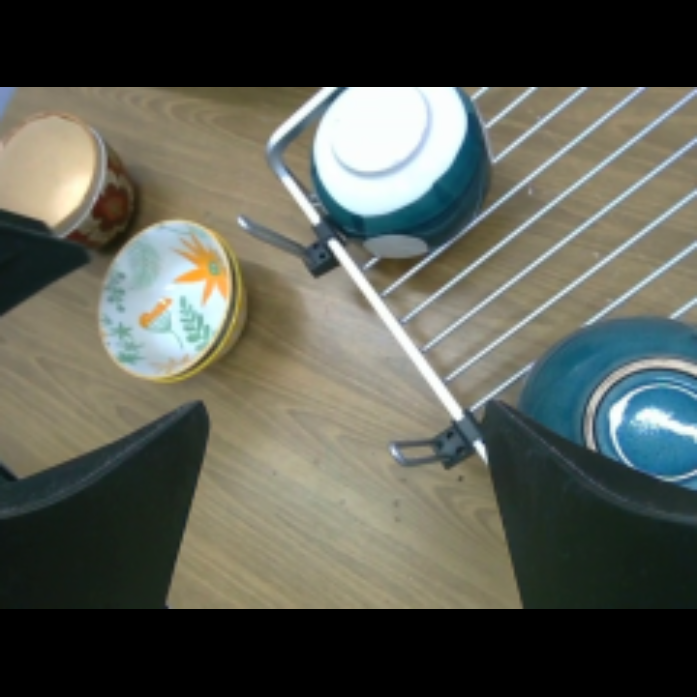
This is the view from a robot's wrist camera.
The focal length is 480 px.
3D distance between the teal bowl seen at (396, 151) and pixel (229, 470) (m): 0.269
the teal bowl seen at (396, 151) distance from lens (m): 0.259
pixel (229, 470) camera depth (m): 0.386
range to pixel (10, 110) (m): 0.584
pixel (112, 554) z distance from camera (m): 0.096
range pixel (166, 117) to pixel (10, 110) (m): 0.249
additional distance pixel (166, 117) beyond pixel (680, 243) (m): 0.187
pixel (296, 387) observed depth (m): 0.378
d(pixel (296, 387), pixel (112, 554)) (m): 0.281
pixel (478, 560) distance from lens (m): 0.307
